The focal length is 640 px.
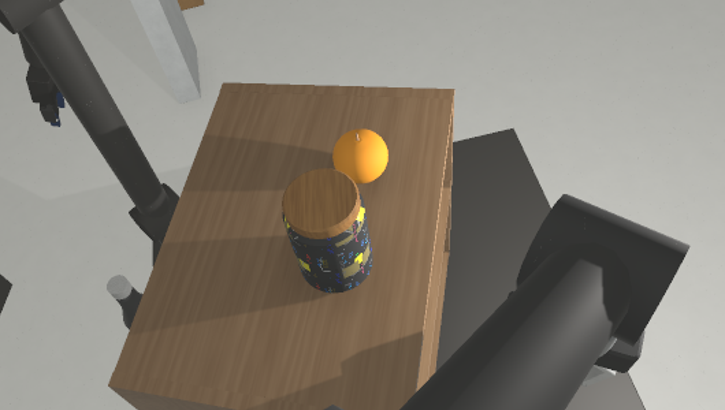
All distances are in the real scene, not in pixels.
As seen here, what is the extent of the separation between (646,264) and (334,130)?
0.42 meters

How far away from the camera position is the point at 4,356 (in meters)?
1.97

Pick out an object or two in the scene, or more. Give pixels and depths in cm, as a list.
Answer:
- jar [328, 230]: 55.8 cm

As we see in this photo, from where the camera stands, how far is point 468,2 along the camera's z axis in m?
2.69

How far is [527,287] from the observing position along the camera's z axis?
1.314ft

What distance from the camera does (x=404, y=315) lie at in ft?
2.08

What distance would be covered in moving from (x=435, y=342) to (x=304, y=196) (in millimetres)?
497

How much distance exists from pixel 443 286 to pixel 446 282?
23mm

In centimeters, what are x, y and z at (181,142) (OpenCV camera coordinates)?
(-69.7, -24.0, 241.7)

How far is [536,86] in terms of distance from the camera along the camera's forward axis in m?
2.39

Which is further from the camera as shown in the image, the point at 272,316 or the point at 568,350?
the point at 272,316

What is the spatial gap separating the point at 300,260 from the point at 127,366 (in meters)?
0.21

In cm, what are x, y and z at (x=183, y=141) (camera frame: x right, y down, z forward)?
(-68.7, -24.5, 242.0)

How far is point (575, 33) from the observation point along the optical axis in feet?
8.27

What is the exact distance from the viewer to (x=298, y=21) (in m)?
2.74

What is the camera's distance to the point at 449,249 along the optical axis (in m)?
1.09

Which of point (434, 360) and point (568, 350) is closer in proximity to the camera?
point (568, 350)
